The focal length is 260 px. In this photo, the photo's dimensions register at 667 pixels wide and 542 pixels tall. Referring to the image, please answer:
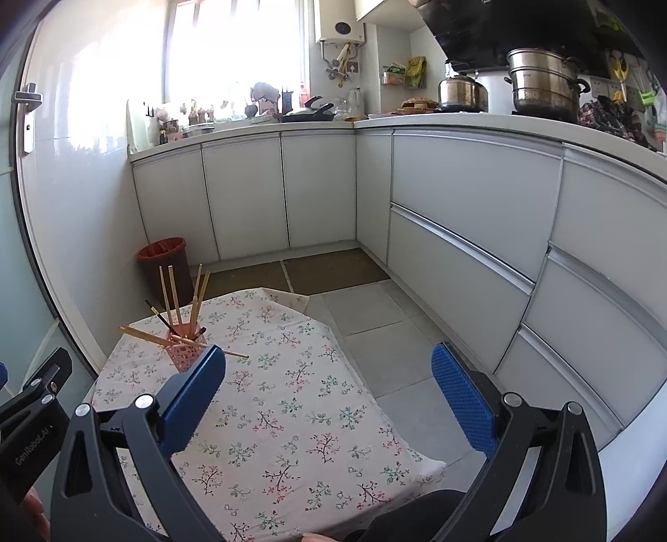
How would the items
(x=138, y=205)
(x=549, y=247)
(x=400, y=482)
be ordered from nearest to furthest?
(x=400, y=482)
(x=549, y=247)
(x=138, y=205)

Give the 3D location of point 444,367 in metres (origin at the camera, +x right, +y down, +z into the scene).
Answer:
(0.050, 0.040, 0.099)

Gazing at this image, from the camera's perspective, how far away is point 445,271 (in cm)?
81.4

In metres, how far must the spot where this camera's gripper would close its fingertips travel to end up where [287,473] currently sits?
0.329

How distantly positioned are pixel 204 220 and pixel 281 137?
0.584 meters

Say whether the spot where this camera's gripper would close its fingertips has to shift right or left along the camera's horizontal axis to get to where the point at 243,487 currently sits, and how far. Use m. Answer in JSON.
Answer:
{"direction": "left", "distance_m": 0.133}

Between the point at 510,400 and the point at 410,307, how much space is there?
1080 mm

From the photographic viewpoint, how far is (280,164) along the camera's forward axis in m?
1.213

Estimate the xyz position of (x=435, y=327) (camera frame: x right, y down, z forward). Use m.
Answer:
(0.434, 0.209, 0.969)

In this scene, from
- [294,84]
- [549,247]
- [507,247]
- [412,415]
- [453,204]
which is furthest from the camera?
[294,84]

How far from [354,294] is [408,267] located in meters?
0.288

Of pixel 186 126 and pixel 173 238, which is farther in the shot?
pixel 186 126

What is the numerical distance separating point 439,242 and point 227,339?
0.716 metres

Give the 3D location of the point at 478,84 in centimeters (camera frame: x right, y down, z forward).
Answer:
(61.0, -78.3, 69.4)

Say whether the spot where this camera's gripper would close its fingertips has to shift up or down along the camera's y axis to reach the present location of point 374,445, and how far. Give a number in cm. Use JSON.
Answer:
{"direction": "down", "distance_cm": 23.8}

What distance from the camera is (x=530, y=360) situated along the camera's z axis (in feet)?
1.584

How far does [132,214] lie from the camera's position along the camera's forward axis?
0.986 metres

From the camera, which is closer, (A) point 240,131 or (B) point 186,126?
(A) point 240,131

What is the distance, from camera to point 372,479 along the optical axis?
294mm

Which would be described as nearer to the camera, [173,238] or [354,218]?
[173,238]

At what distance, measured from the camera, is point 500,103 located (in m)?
0.752

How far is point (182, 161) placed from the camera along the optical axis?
1.040m

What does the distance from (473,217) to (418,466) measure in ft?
2.068

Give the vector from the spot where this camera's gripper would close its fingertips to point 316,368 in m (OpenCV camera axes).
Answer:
(-0.027, 0.154, 0.373)

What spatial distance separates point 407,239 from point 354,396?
0.740 meters

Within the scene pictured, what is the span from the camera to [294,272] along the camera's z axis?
138.7 cm

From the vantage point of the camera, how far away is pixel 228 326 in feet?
2.027
